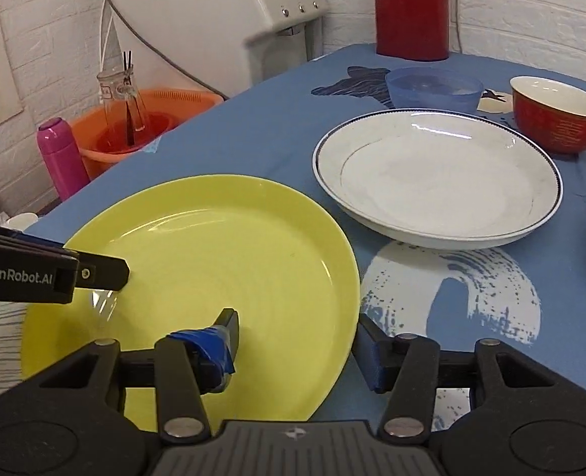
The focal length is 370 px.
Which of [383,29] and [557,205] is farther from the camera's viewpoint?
[383,29]

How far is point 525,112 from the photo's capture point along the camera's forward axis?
0.27 metres

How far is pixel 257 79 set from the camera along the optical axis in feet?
2.17

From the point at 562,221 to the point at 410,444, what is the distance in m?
0.24

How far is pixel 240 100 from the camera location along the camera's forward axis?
0.45 meters

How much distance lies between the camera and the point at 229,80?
2.170ft

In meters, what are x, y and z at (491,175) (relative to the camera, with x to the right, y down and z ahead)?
(0.147, -0.046, 0.248)

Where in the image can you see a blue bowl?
(432, 87)

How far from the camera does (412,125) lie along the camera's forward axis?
0.30 meters

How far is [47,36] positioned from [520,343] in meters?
0.99

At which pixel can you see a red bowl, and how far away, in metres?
[558, 113], 0.240 metres

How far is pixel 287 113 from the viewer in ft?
1.29

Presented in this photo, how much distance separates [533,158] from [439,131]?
0.09m

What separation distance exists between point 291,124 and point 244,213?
199mm

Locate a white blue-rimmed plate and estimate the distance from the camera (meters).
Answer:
(437,176), 0.258 meters

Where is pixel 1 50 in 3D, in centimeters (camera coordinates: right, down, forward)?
(-64.2, -40.3, 55.9)

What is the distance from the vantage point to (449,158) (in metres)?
0.27

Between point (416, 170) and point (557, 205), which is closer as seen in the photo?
point (557, 205)

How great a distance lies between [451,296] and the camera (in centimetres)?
18.3

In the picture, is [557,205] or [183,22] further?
[183,22]
